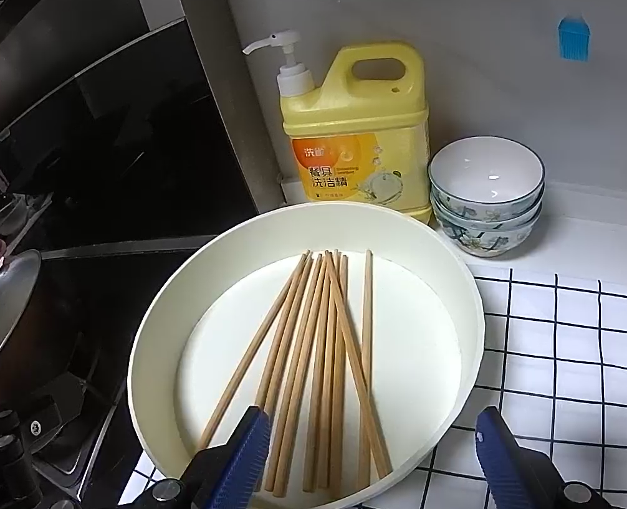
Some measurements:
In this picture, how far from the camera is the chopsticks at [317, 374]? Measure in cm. 30.5 centimetres.
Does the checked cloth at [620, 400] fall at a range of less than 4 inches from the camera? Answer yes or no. No.
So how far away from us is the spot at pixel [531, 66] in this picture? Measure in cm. 31.8 centimetres.
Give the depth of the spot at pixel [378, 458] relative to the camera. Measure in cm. 24.2 centimetres.
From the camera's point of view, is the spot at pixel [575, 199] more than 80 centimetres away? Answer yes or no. No.
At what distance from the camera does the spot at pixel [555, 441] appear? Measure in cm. 22.9 centimetres.
